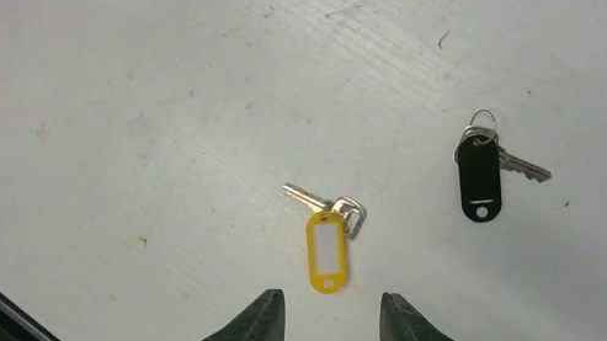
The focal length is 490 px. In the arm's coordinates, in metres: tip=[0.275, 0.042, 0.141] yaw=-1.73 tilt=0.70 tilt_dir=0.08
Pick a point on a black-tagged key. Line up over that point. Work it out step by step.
Black-tagged key: pixel (479, 147)
Where the gripper would land: (384, 229)
Error right in the picture: about 0.052 m
Error up in the picture: about 0.048 m
Picture right, in the arm's axes = (cos(yaw), sin(yaw)) = (cos(-1.73), sin(-1.73)) = (-0.159, -0.987)
Picture up, in the arm's axes = (-sin(yaw), cos(yaw)) = (0.987, -0.159)
Move = error right * picture right + error up * picture up = 0.052 * (-0.159, -0.987) + 0.048 * (0.987, -0.159) = (0.039, -0.059) m
New position = tip + move = (0.275, 0.042) + (0.039, -0.059) = (0.314, -0.017) m
Distance to move = sqrt(0.039^2 + (-0.059)^2) = 0.071 m
Lined up to begin with (within 0.02 m)? 0.071 >= 0.02, so no
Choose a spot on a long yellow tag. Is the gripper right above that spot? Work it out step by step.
Long yellow tag: pixel (328, 270)
Where the gripper would land: (384, 229)
Error right in the picture: about -0.031 m
Error up in the picture: about -0.023 m
Picture right, in the arm's axes = (cos(yaw), sin(yaw)) = (cos(-1.73), sin(-1.73)) = (-0.159, -0.987)
Picture up, in the arm's axes = (-sin(yaw), cos(yaw)) = (0.987, -0.159)
Move = error right * picture right + error up * picture up = -0.031 * (-0.159, -0.987) + (-0.023) * (0.987, -0.159) = (-0.018, 0.034) m
New position = tip + move = (0.275, 0.042) + (-0.018, 0.034) = (0.257, 0.076) m
Distance to move = sqrt((-0.018)^2 + 0.034^2) = 0.038 m
Lined up (within 0.02 m)? 0.038 >= 0.02, so no
